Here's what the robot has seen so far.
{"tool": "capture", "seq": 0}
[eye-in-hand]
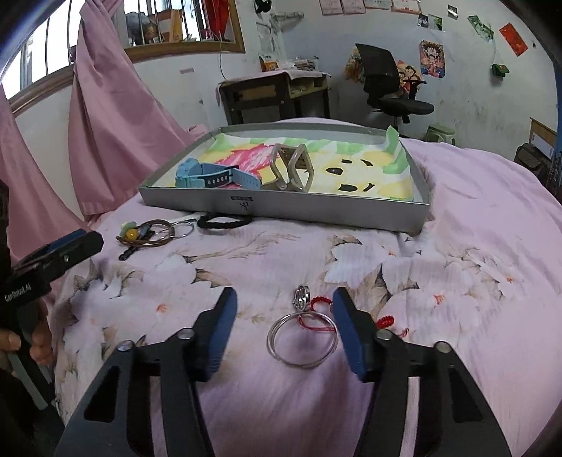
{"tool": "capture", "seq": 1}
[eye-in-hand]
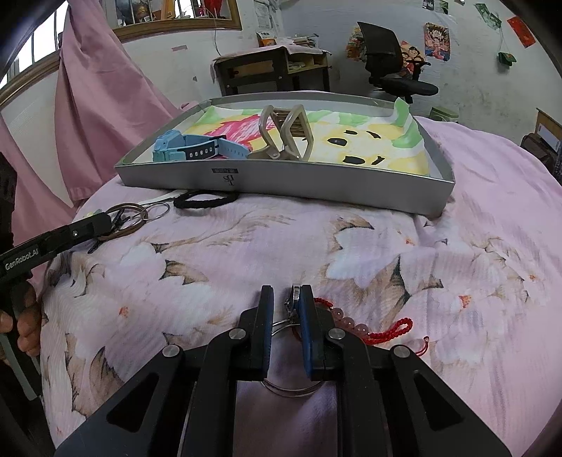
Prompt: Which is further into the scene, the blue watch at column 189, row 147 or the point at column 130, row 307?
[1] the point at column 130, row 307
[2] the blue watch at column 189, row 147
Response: 2

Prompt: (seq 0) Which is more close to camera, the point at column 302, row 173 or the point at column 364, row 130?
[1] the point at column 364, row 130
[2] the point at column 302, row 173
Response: 2

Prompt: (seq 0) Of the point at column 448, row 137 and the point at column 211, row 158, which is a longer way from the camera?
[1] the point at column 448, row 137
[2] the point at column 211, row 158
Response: 1

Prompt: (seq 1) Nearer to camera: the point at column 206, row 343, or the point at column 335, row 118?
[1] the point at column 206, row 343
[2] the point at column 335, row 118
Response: 1

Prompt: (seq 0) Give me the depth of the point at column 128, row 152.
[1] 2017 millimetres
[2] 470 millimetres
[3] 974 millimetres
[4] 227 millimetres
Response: 2

